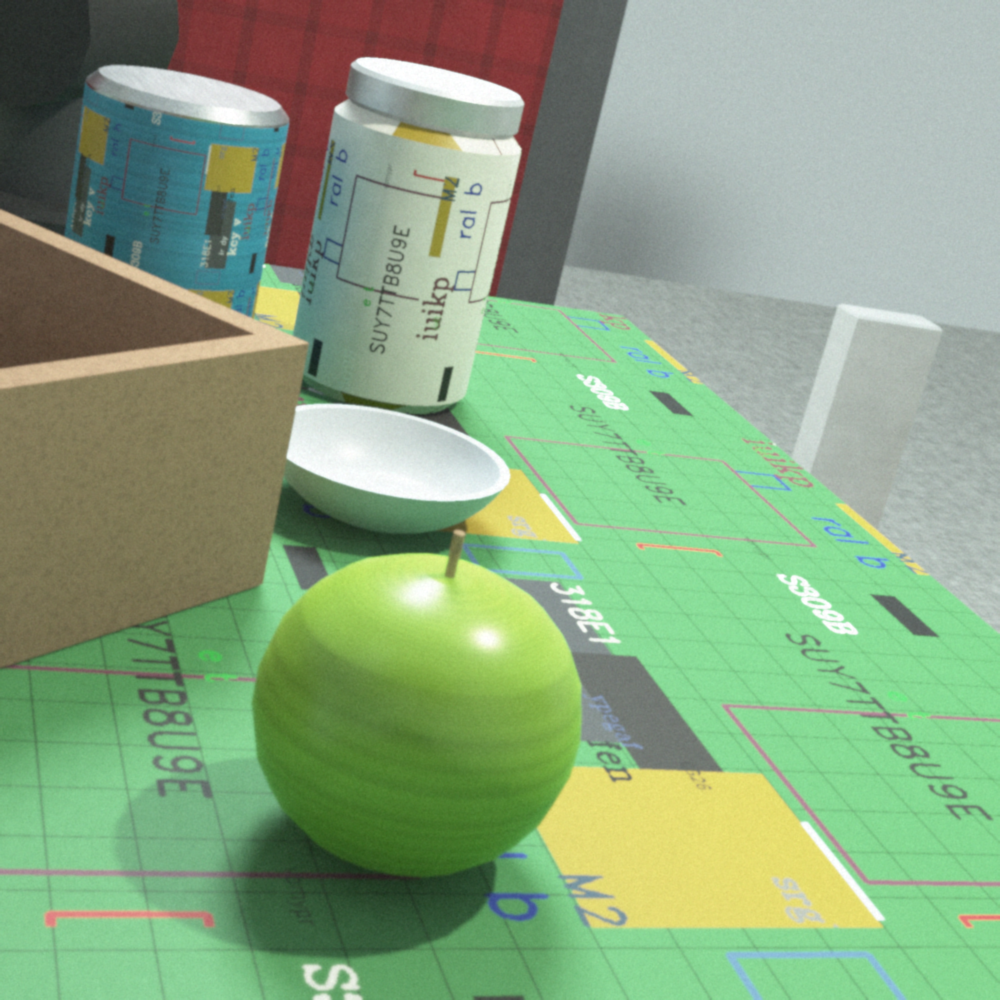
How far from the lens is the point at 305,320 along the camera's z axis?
2.188 ft

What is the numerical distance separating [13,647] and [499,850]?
13.9 centimetres

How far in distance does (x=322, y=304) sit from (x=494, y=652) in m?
0.341

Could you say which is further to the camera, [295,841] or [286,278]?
[286,278]

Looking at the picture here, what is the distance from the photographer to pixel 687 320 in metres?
5.160

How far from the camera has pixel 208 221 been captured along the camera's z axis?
1.946 ft

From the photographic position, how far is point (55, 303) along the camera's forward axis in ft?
1.649

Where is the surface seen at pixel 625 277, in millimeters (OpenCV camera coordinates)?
(419, -743, 5550)

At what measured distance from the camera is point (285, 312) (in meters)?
0.771

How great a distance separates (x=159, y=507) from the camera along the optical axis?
0.438m

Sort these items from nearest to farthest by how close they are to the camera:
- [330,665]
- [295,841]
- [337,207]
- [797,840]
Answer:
1. [330,665]
2. [295,841]
3. [797,840]
4. [337,207]

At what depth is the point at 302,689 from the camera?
0.341 metres

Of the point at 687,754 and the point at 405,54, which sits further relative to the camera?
the point at 405,54

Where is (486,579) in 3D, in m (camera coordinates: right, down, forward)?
(-0.003, 0.017, 0.362)

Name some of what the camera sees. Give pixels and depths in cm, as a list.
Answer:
- bowl (389, 466): 59.0 cm

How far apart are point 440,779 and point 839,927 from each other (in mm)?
115

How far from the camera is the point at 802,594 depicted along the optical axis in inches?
22.95

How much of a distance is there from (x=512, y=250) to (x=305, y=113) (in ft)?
6.572
